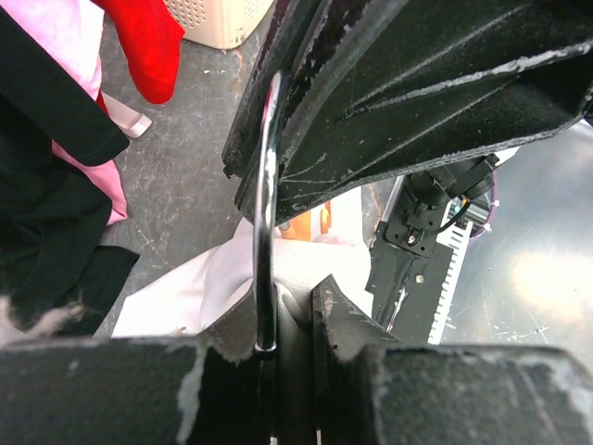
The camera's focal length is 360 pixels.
* **point (29,201) depth (from camera) (millimeters):** 338
* **closest between point (83,146) and point (510,44):** point (510,44)
* **point (46,93) camera distance (millimeters):** 249
* **measured depth of point (331,136) (millimeters):** 75
